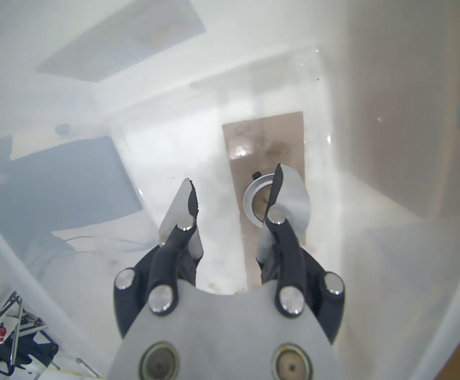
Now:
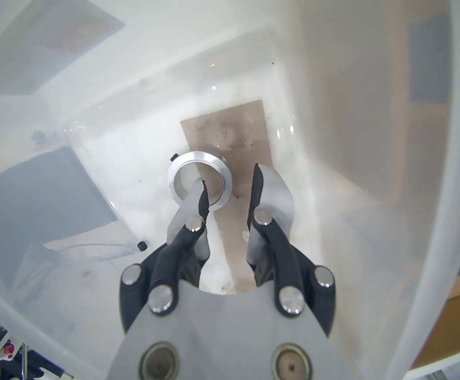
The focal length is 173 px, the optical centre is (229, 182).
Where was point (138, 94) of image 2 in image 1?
[185, 96]
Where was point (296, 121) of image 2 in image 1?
[334, 134]
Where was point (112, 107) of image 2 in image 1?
[158, 106]
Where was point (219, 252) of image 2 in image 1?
[239, 257]
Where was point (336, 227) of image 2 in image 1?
[359, 243]
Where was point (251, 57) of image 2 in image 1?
[297, 71]
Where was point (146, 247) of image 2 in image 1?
hidden
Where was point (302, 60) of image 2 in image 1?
[346, 79]
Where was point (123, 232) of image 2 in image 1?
[147, 226]
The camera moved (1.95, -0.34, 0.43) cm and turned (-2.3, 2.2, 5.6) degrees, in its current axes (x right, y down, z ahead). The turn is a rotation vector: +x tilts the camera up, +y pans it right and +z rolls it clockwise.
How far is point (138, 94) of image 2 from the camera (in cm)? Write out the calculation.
In image 1: (185, 96)
Lens distortion: small
Without the rotation = (185, 96) rotated by (2.3, -2.2, -5.6) degrees = (168, 91)
Shift in x = 168 - 138 = 30 px
Pixels from centre = 168 - 229 = -61 px
Depth = (focal length × move right - pixels from centre × move ahead) / shift = (173 × 1.95 - (-61) × 0.43) / 30 = (337.35 - (-26.23)) / 30 = 363.58 / 30 = 12.1 cm
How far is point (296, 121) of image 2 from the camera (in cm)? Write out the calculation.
In image 1: (334, 134)
Lens distortion: small
Without the rotation = (334, 134) rotated by (2.3, -2.2, -5.6) degrees = (321, 118)
Shift in x = 321 - 296 = 25 px
Pixels from centre = 321 - 229 = 92 px
Depth = (focal length × move right - pixels from centre × move ahead) / shift = (173 × 1.95 - 92 × 0.43) / 25 = (337.35 - 39.56) / 25 = 297.79 / 25 = 11.9 cm
